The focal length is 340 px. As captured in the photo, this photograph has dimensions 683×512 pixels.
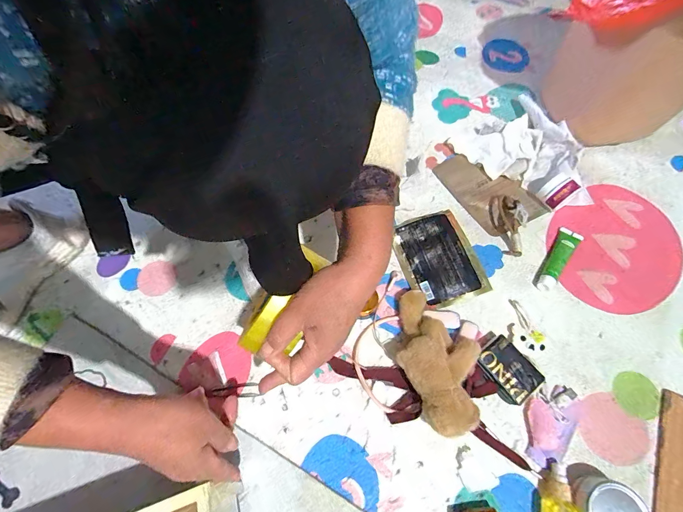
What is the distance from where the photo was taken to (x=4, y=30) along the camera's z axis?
0.108 metres

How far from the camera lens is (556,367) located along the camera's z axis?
0.458m

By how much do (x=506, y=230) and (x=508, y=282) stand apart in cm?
8.9

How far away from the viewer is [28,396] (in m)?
0.242

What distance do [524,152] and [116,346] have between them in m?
0.722

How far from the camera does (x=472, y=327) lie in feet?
1.578

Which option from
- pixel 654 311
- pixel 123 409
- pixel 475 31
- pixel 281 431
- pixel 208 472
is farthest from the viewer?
pixel 475 31

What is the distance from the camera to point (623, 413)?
43.2 centimetres

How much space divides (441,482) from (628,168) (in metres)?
0.618

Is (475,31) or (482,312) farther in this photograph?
(475,31)

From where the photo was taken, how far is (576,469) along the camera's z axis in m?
0.408

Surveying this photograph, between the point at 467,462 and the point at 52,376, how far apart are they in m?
0.433

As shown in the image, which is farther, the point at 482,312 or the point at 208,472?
the point at 482,312

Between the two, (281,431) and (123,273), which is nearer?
(281,431)

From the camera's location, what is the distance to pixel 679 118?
669 mm

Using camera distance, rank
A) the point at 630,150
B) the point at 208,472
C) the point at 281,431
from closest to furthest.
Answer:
1. the point at 208,472
2. the point at 281,431
3. the point at 630,150

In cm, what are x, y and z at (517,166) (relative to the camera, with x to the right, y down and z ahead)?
(30.5, -15.5, 59.1)

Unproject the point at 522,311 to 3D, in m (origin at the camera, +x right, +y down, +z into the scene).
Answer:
(0.261, 0.080, 0.492)

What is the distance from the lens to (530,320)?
1.595 ft

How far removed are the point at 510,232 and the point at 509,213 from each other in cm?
3.4

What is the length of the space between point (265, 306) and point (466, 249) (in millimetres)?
338

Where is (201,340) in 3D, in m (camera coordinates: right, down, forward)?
(-0.204, 0.123, 0.497)

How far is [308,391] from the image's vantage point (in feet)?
1.503
